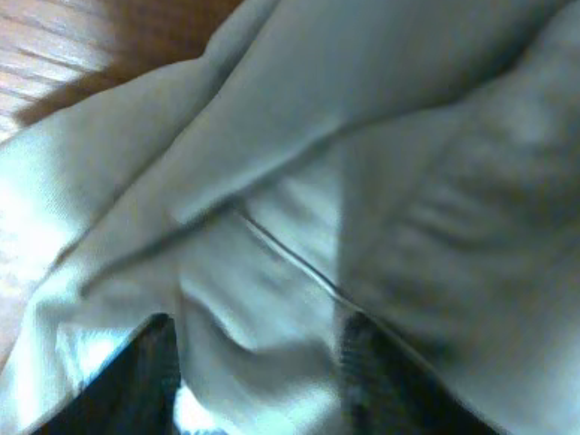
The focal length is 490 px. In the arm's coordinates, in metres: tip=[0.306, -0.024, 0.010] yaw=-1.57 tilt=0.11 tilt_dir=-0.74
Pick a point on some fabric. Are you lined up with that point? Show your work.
Fabric: at (431, 157)
Going straight down, the gripper lands at: (252, 286)
Gap right in the picture: about 0.038 m
Gap up in the picture: about 0.031 m
Picture right, in the arm's axes = (cos(yaw), sin(yaw)) = (cos(-1.57), sin(-1.57)) = (0.001, -1.000)
Picture up, in the arm's axes = (-sin(yaw), cos(yaw)) = (1.000, 0.001)
Move = gap right * picture right + gap up * picture up = 0.038 * (0.001, -1.000) + 0.031 * (1.000, 0.001) = (0.031, -0.038) m
New position = tip + move = (0.306, -0.024) + (0.031, -0.038) = (0.337, -0.062) m
Distance to move = sqrt(0.031^2 + (-0.038)^2) = 0.049 m
Lined up (within 0.02 m)? 0.049 >= 0.02, so no
